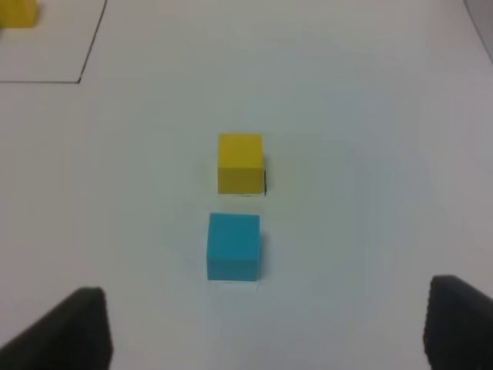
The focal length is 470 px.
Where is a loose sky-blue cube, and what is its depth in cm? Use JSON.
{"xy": [233, 247], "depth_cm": 29.9}
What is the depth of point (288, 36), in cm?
49.4
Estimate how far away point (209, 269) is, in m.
0.306
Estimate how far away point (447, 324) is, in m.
0.107
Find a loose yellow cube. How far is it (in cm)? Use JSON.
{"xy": [241, 163], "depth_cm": 34.0}
